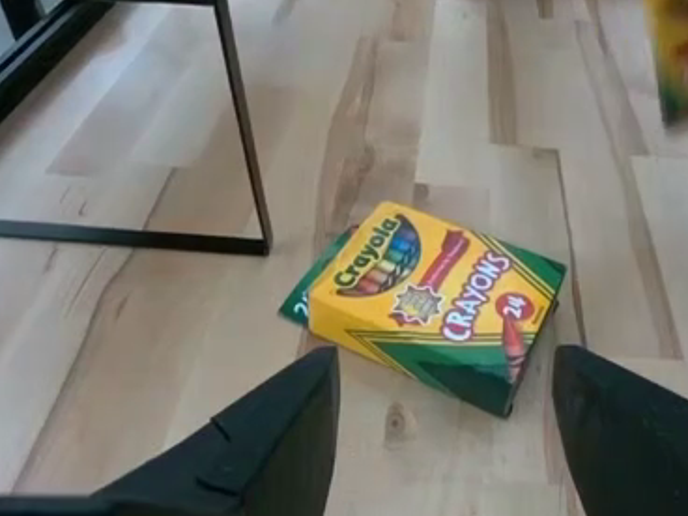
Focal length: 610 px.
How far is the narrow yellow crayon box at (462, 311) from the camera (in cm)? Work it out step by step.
Real size ≈ 9.5 cm
Opposite edges: (334, 259), (533, 341)
Apparent size = √((533 - 334)² + (341 - 259)²) = 215 px
Depth = focal length × real size / apparent size = 610 × 9.5 / 215 = 27.0 cm
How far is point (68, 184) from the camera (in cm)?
35.2
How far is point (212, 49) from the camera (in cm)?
46.1
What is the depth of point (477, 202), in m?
0.346
